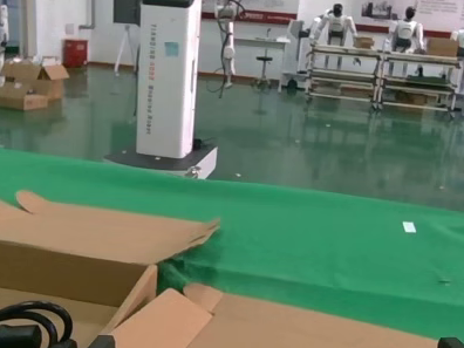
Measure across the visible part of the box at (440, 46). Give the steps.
Actual size ≈ 34.1 cm
Edges: (428, 45), (457, 49)
Size in pixels = sqrt((457 - 428)^2 + (49 - 45)^2) = 29 px
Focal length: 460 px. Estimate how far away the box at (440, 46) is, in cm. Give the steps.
Distance from the camera = focal length * actual size / size in pixels = 460 * 34.1 / 29 = 540.9 cm
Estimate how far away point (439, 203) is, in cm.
298.9
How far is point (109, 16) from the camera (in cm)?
677.1
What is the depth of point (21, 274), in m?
0.476
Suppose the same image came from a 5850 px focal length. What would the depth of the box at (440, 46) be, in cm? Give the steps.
Distance from the camera = focal length * actual size / size in pixels = 5850 * 34.1 / 29 = 6878.8 cm
